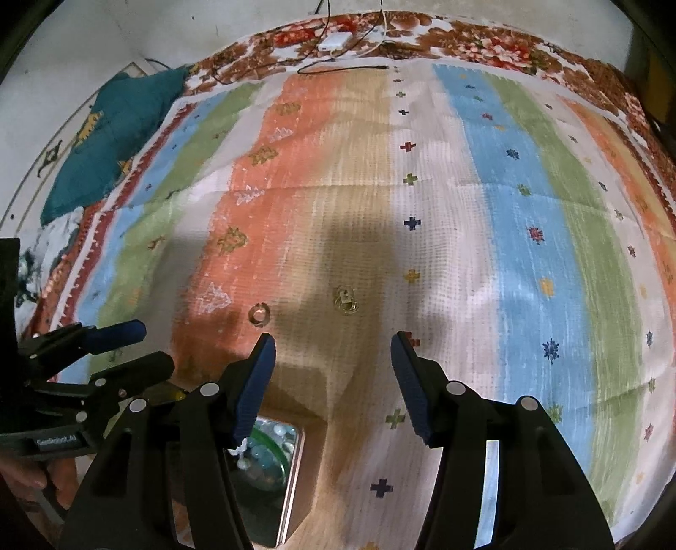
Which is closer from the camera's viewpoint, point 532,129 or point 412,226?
point 412,226

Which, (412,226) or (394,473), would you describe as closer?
(394,473)

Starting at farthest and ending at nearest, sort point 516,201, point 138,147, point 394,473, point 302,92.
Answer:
point 138,147, point 302,92, point 516,201, point 394,473

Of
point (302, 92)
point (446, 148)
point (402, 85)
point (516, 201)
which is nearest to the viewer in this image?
point (516, 201)

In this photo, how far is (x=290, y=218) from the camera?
270mm

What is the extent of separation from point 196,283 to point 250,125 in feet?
0.99

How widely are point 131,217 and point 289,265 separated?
0.35 meters

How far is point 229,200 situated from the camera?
0.30 m

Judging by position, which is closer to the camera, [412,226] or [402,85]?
[412,226]

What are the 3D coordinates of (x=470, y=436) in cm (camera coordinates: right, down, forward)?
(3.6, 4.3, 5.4)

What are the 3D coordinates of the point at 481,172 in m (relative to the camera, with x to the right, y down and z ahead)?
(0.166, -0.120, 0.247)

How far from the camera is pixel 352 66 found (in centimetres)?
43.2

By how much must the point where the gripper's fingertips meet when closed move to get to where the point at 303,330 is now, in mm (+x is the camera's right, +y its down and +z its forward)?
(-29, 8, 87)

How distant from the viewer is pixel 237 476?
0.526ft

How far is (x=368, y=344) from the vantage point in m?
0.20

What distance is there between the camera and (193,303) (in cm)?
24.4

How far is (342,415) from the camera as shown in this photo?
0.18 metres

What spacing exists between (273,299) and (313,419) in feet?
0.36

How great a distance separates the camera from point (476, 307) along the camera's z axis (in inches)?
7.68

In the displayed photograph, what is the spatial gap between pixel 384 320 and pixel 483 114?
0.37 meters

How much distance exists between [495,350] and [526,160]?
25.3 cm

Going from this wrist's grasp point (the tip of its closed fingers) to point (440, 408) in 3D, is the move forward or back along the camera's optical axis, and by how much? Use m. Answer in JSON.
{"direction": "back", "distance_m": 0.058}

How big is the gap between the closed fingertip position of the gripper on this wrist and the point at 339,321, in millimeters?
85

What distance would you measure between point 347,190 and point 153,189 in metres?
0.37

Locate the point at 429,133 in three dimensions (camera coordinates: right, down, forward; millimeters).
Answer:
(122, -189, 290)

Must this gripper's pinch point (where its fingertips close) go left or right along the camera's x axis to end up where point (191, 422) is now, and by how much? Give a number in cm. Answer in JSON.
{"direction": "left", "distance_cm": 4.4}

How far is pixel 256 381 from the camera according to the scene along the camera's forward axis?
3.56 inches
